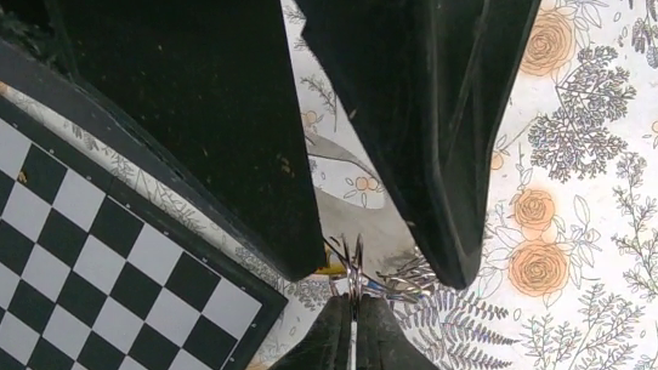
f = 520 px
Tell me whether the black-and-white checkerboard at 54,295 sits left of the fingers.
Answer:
Yes
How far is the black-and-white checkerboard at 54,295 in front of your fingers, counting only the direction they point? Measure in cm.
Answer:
Still 15.5 centimeters.
